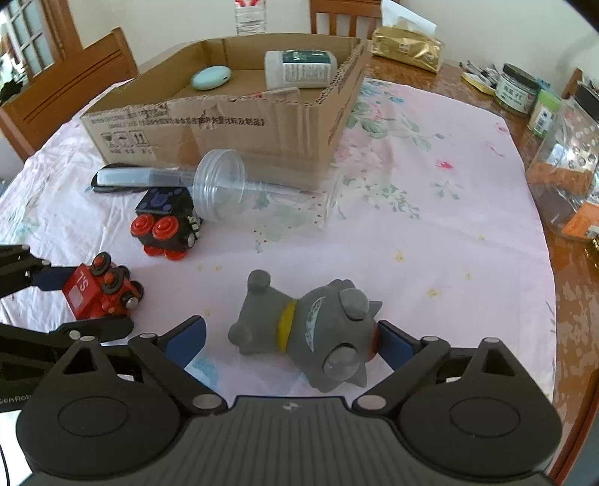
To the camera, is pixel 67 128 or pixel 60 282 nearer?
pixel 60 282

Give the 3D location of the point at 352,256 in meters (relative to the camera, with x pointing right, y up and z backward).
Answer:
(0.042, 0.000, -0.183)

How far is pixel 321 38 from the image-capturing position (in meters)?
0.29

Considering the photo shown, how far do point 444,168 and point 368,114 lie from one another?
11.1 centimetres

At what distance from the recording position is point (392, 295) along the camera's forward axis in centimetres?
16.6

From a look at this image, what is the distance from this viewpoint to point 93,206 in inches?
9.12

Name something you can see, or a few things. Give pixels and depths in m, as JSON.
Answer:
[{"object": "pink floral cloth", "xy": [431, 224], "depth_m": 0.193}, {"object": "gold bag", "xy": [408, 47], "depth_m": 0.359}]

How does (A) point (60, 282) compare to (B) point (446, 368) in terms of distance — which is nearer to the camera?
(B) point (446, 368)

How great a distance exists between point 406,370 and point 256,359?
0.10 m

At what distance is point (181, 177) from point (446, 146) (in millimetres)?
259

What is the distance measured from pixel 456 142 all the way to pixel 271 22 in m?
1.24

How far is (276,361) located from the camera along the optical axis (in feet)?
0.49

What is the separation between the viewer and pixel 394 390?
60 mm

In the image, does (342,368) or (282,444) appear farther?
(342,368)

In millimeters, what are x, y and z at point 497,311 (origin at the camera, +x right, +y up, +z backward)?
(144, -37, -151)

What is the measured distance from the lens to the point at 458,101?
0.30 meters

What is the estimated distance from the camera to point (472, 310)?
0.506ft

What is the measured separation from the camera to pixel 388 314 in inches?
6.26
